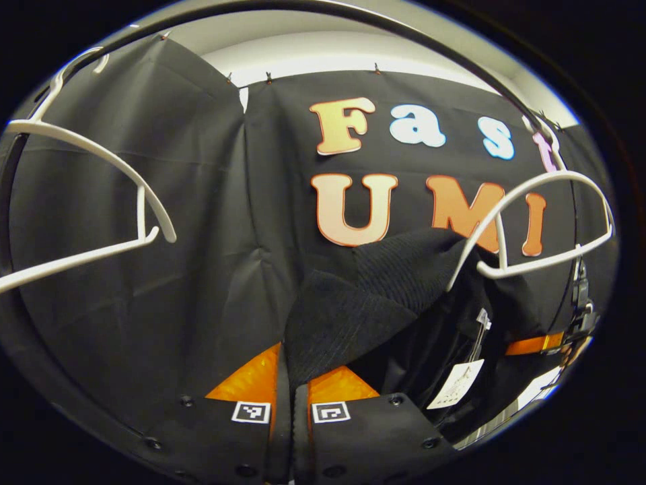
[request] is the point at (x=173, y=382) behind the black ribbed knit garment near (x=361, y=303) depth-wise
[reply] Yes.
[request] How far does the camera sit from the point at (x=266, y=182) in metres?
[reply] It's about 0.850 m away.
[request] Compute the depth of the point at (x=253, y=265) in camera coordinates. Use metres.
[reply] Maybe 0.844 m.
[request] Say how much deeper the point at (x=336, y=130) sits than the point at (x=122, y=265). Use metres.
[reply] 0.419 m farther.
